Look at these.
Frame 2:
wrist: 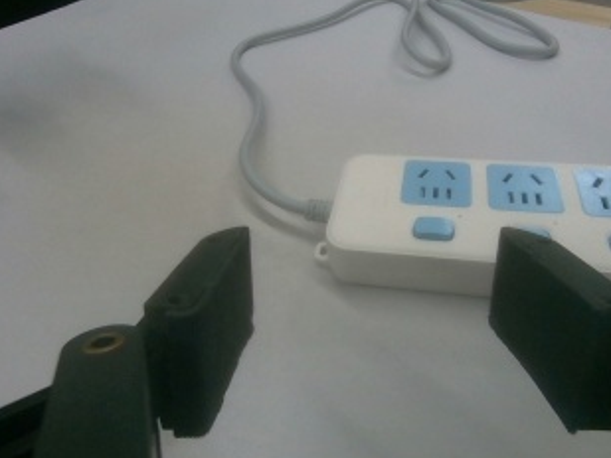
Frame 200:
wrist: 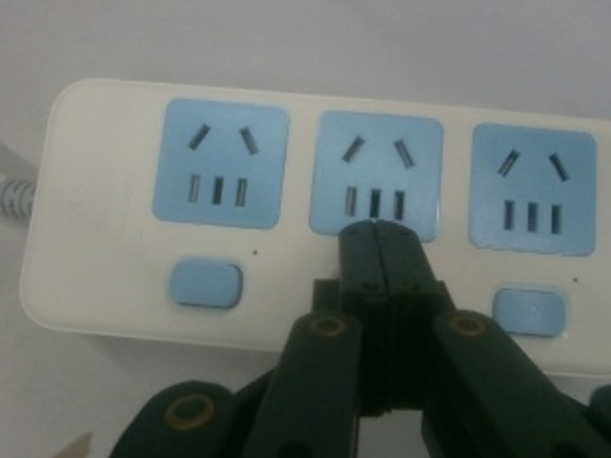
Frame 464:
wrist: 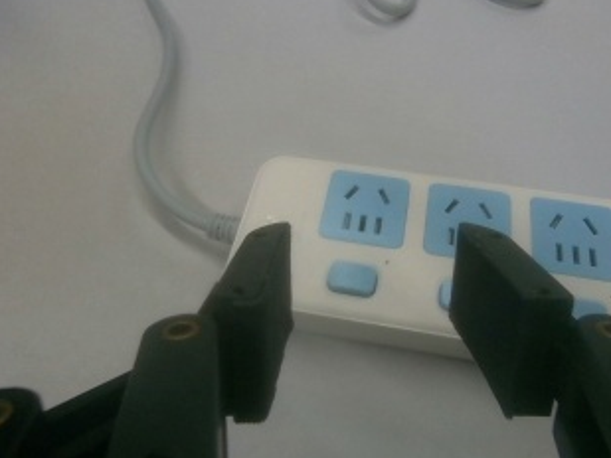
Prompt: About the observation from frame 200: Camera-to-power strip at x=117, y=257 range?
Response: 11.6 cm

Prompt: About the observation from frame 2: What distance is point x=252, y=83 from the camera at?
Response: 35.6 cm

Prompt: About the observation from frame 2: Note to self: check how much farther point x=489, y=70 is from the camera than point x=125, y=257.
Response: 8.1 cm

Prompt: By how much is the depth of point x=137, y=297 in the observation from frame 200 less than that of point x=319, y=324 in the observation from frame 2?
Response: 8.9 cm

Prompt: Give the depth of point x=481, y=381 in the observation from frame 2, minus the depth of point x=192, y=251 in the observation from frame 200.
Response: 6.0 cm

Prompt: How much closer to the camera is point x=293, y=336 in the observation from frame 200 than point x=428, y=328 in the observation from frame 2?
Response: 12.5 cm

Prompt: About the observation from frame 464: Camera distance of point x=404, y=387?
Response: 17.0 cm

